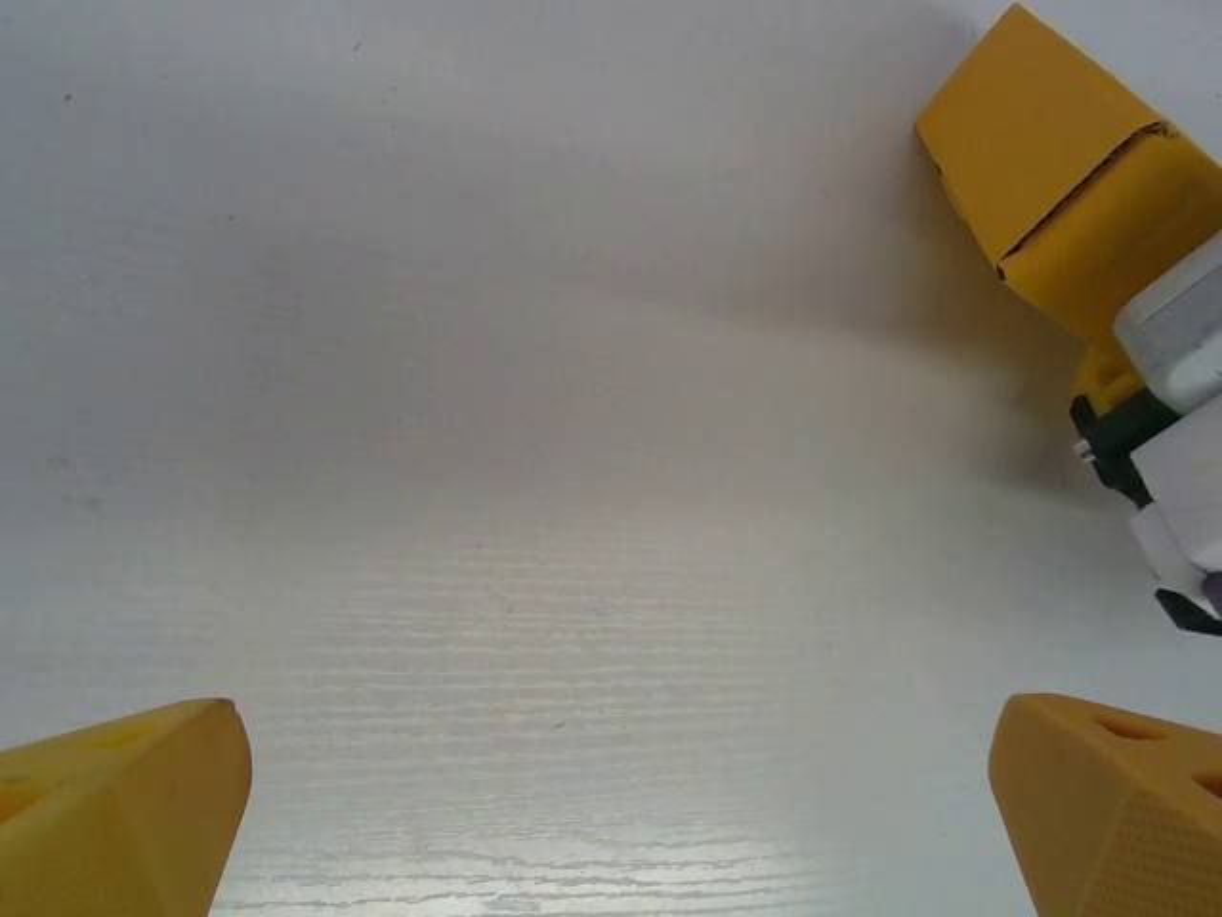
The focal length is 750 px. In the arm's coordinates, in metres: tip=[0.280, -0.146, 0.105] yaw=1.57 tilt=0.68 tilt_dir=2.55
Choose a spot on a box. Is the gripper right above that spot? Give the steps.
Box: pixel (1047, 144)
Spot straight below the gripper: (461, 637)
Offset right in the picture ≈ 0.127 m
Offset up in the picture ≈ 0.118 m
Picture right, in the arm's axes = (cos(yaw), sin(yaw)) = (cos(1.57), sin(1.57)) = (0.001, 1.000)
Picture up, in the arm's axes = (-sin(yaw), cos(yaw)) = (-1.000, 0.001)
Move = offset right × picture right + offset up × picture up = 0.127 × (0.001, 1.000) + 0.118 × (-1.000, 0.001) = (-0.118, 0.127) m
Target = tip + move = (0.280, -0.146) + (-0.118, 0.127) = (0.162, -0.019) m
Length of the move = √((-0.118)² + 0.127²) = 0.173 m
Lined up (within 0.02 m)? 0.173 ≥ 0.02, so no
